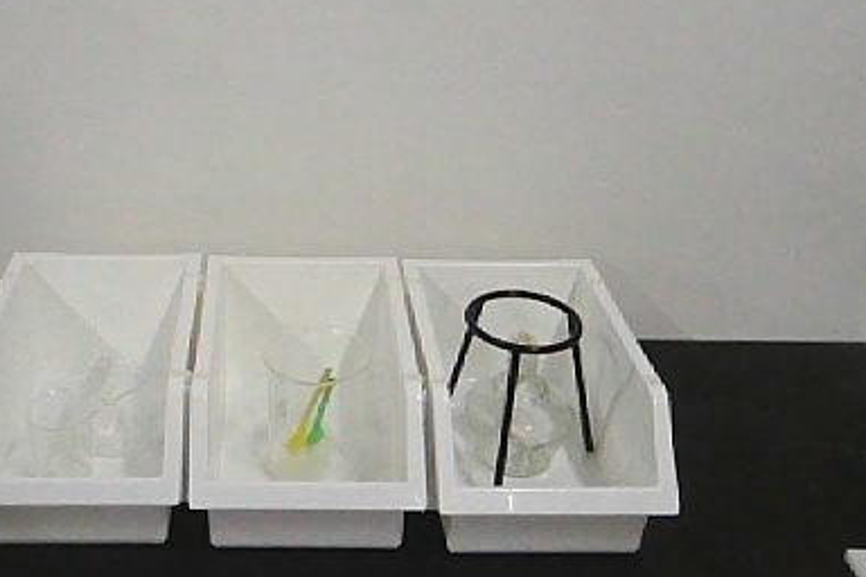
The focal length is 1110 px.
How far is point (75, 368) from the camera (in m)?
0.930
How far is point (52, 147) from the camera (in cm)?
92.4
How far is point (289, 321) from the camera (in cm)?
91.0
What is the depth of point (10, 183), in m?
0.939
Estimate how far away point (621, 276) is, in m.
0.971
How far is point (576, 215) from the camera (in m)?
0.946
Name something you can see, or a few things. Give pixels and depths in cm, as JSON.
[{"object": "glass flask in bin", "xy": [533, 447], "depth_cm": 83.1}, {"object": "small glassware in left bin", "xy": [82, 429], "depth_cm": 82.8}, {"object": "green plastic spatula", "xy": [319, 429], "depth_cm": 83.7}, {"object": "glass beaker in middle bin", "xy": [312, 427], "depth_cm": 81.9}, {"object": "black metal tripod stand", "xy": [472, 332], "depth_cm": 90.2}, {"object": "yellow plastic spatula", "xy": [298, 438], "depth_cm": 83.3}]
